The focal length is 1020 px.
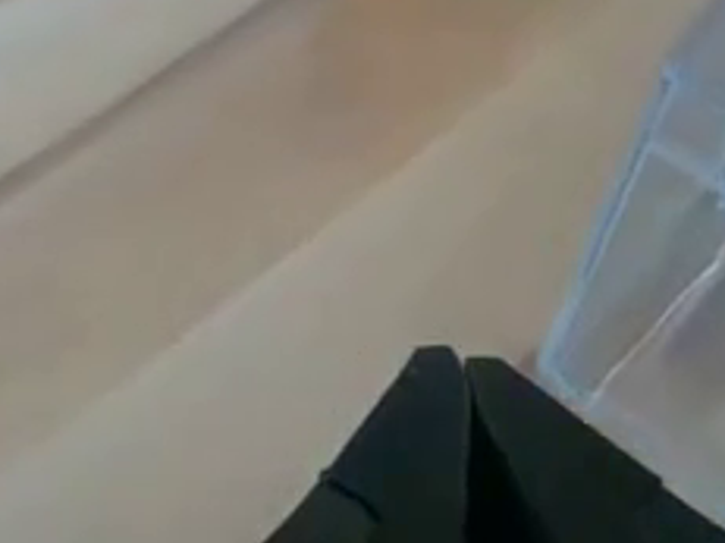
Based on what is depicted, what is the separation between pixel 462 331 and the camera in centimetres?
17.8

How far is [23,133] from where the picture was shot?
0.195 metres

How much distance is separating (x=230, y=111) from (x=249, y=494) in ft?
0.255

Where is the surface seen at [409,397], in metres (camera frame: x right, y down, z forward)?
(0.004, 0.011, 0.094)

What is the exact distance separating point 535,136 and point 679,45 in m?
0.044

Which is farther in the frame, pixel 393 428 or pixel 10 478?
pixel 10 478

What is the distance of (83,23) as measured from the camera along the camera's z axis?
0.692 feet

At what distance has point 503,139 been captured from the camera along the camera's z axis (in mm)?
202

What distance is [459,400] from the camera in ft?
0.305

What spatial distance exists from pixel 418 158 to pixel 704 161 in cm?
5.7

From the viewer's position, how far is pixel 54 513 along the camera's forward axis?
158 millimetres

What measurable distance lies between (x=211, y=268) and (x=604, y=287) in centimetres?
7.1

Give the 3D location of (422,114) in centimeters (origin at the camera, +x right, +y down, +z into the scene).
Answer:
(1.2, -3.2, 20.4)

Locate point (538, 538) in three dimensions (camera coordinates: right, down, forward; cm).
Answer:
(1.2, 1.9, 7.3)

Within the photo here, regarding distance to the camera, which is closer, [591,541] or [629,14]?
[591,541]

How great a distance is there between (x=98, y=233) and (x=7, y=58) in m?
0.048

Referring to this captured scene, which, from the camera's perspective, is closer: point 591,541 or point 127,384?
point 591,541

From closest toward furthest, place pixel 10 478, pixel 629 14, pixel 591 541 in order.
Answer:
pixel 591 541 < pixel 10 478 < pixel 629 14

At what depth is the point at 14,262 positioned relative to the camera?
0.180 m

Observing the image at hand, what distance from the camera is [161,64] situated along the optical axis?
0.206 metres

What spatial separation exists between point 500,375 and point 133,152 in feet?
0.373

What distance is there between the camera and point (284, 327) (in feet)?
0.579

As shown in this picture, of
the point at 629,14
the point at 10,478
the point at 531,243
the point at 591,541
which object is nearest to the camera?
the point at 591,541
